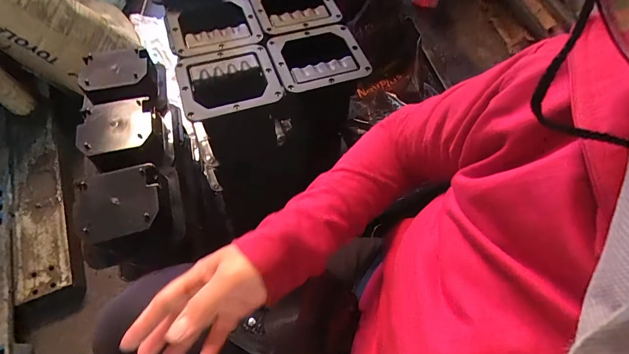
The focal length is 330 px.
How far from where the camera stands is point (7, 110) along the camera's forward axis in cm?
103.5

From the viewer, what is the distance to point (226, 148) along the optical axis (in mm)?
695

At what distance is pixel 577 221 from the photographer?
0.175 meters

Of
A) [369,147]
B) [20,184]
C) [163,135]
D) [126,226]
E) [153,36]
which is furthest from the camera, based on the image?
[153,36]

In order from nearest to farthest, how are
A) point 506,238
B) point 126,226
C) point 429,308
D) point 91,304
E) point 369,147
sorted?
point 506,238 → point 429,308 → point 369,147 → point 126,226 → point 91,304

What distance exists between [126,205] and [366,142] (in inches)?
13.71

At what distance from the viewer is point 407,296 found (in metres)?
0.289

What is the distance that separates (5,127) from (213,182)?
0.889 metres

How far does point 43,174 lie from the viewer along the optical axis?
0.966 m

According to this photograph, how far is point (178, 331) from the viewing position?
0.252 meters

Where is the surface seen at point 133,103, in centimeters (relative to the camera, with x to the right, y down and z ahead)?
(-30.2, -12.2, 55.0)

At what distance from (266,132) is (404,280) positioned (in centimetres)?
41.4

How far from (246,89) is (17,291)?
79.4cm

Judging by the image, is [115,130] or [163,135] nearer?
[115,130]

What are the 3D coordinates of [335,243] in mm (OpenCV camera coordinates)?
(20, 66, 324)

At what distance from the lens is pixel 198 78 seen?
524 mm

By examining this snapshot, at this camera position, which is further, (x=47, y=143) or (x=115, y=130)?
(x=47, y=143)

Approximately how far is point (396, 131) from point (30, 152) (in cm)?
113.8

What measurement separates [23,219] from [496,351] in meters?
1.142

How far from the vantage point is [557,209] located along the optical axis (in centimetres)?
18.2

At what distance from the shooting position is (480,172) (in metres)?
0.237

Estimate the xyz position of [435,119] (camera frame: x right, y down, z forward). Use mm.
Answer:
(116, -55, 314)

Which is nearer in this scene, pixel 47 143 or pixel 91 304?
pixel 91 304
